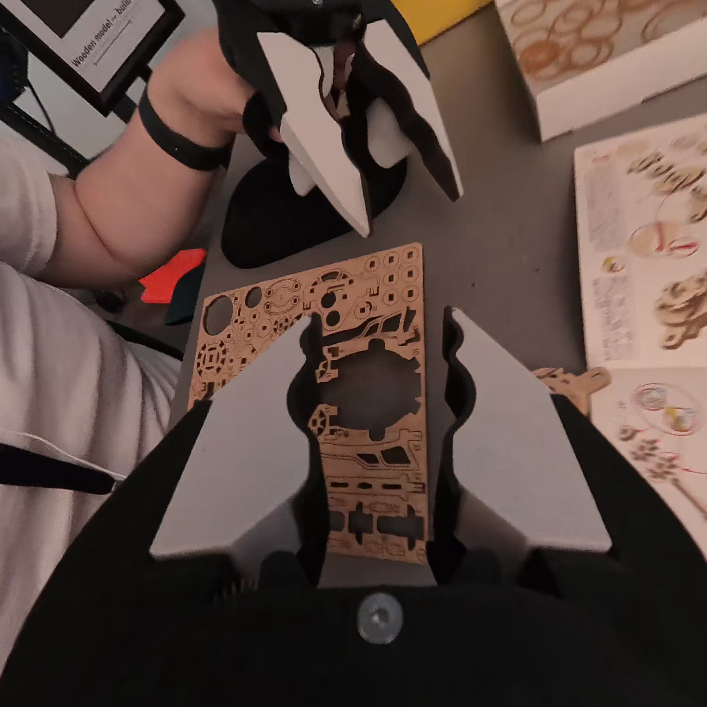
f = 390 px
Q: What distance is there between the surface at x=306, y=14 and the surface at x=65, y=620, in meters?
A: 0.245 m
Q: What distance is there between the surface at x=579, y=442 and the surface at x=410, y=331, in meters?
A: 0.133 m
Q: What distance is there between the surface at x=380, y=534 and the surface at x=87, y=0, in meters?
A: 0.896 m
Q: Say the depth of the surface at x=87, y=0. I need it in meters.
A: 0.643 m
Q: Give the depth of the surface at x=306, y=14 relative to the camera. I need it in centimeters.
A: 19.2 cm
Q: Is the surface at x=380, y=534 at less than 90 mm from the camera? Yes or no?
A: no
